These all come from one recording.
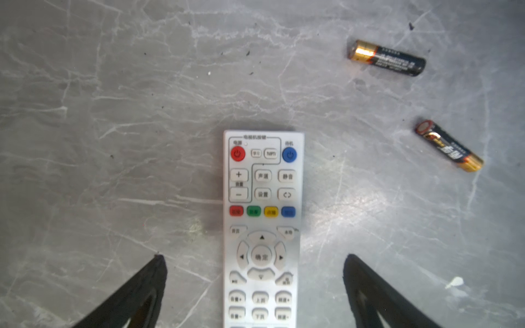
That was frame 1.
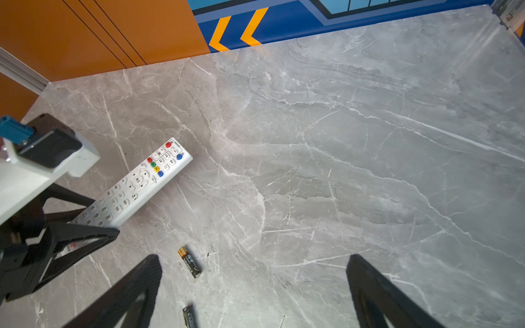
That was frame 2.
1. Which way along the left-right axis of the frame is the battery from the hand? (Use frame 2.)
left
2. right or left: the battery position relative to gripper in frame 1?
right
